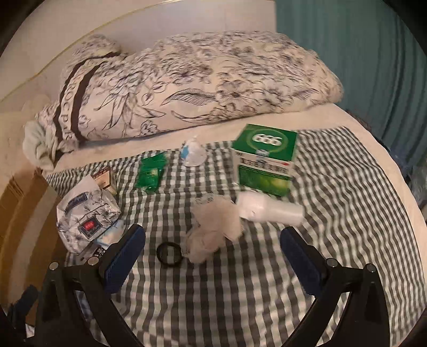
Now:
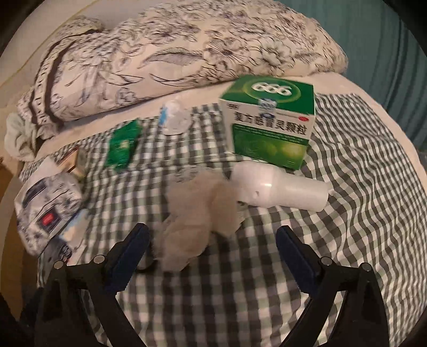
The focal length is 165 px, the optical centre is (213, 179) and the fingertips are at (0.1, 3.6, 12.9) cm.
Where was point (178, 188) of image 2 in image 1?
[198, 208]
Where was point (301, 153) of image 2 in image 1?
[286, 185]
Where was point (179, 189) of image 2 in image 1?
[199, 209]
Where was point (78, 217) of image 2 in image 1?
[115, 226]
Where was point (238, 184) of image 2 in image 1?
[241, 206]
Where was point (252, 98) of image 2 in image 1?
[252, 148]
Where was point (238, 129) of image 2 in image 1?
[242, 168]
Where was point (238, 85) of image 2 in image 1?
[243, 136]
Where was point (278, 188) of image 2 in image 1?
[268, 210]
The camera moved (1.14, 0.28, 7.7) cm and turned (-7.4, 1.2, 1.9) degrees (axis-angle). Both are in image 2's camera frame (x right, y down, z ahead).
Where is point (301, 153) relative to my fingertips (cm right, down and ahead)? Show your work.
Same point in image 1: (286, 185)
Lens distortion: too large to triangulate
Estimated depth ≈ 14.7 cm
Right of the camera ≈ 8.9 cm
Down from the camera ≈ -2.6 cm
From the fingertips = (right, down, depth) - fingertips = (8.9, -2.6, 14.7) - (0.1, 3.6, 12.9) = (8.8, -6.2, 1.8) cm
Between the fingers? no
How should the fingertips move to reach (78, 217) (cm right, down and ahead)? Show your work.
Same point in image 1: (115, 226)
Lens distortion: too large to triangulate
Estimated depth ≈ 15.2 cm
Right of the camera ≈ -17.0 cm
Down from the camera ≈ 4.9 cm
From the fingertips = (right, down, depth) - fingertips = (-17.0, 4.9, 15.2) - (0.1, 3.6, 12.9) = (-17.1, 1.3, 2.3) cm
Between the fingers? no
